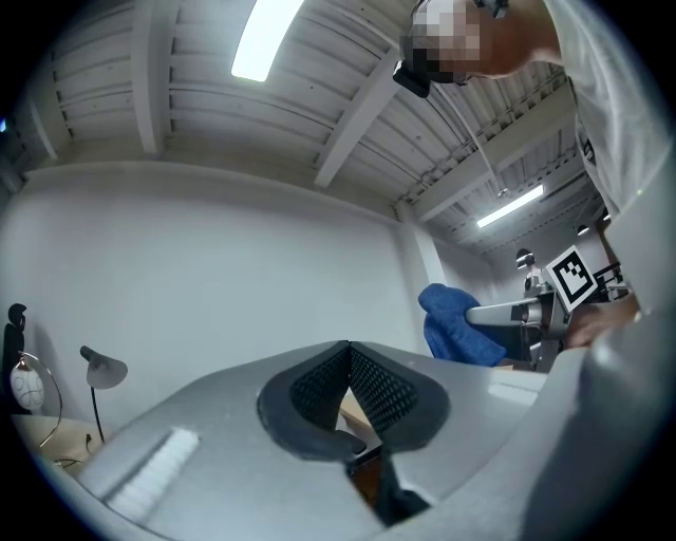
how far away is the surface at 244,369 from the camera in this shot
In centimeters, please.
6.3 centimeters.
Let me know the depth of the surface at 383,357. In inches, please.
Roughly 3.2 inches from the viewpoint.
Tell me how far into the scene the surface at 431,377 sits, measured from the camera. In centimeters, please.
About 6.0 centimeters from the camera.
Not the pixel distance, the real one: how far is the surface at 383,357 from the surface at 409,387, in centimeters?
Roughly 2.5 centimeters in a straight line.
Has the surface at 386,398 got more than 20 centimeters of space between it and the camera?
no
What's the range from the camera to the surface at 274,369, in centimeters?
Close to 6.7 centimeters.
